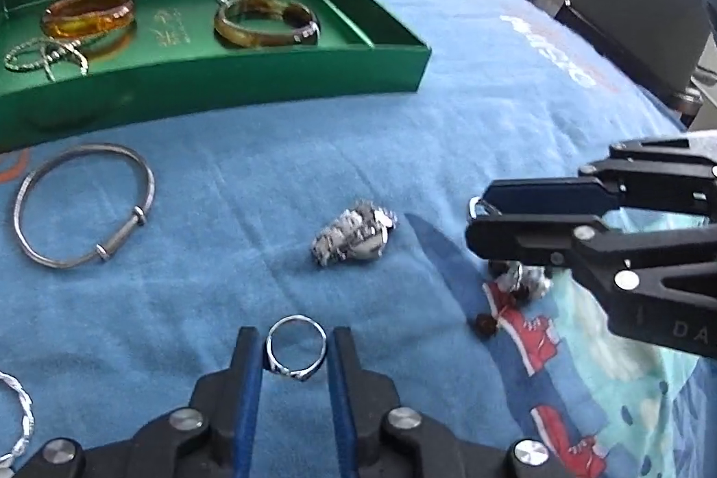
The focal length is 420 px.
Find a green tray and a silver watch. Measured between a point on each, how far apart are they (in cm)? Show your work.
Green tray: at (177, 88), depth ≈ 19.9 cm
Silver watch: at (355, 234), depth ≈ 17.2 cm
Difference in the image plane ≈ 11.1 cm
Depth difference = 19.9 - 17.2 = 2.7 cm
Total distance = sqrt(difference in the image plane^2 + depth difference^2) = sqrt(11.1^2 + 2.7^2) = 11.4 cm
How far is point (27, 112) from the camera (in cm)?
17.2
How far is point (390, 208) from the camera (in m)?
0.194
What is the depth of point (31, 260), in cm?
15.3
